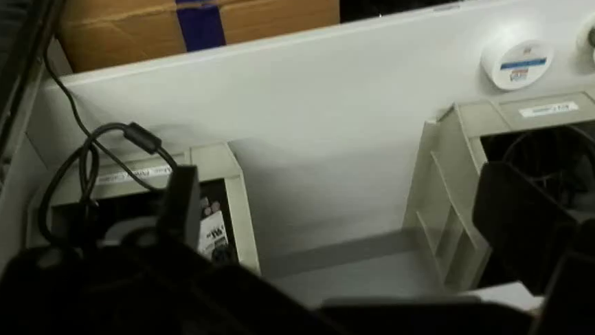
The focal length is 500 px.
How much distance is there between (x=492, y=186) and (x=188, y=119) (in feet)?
1.500

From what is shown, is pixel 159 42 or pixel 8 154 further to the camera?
pixel 159 42

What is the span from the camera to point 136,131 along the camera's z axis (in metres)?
0.491

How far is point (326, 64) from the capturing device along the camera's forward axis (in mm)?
560

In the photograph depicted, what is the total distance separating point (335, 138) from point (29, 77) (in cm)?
34.8

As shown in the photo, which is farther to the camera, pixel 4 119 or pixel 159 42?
pixel 159 42

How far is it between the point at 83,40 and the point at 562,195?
22.64 inches

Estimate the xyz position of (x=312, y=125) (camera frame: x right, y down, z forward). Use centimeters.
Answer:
(1.7, -5.1, 61.0)

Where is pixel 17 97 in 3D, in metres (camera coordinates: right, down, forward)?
(-0.243, -0.061, 0.422)

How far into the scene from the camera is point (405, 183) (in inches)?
27.56

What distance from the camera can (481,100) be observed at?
619 millimetres

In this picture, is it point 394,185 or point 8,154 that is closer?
point 8,154

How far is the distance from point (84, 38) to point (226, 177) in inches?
9.91

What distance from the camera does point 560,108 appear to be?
1.905ft

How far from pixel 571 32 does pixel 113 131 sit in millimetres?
517

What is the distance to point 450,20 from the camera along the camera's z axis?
0.555 m

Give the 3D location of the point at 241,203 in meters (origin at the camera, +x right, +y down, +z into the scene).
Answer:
(-0.054, 0.035, 0.485)

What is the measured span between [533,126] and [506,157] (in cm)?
4.4

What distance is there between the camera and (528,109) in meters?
0.583

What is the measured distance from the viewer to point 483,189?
0.533ft

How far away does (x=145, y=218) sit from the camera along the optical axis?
0.500 metres
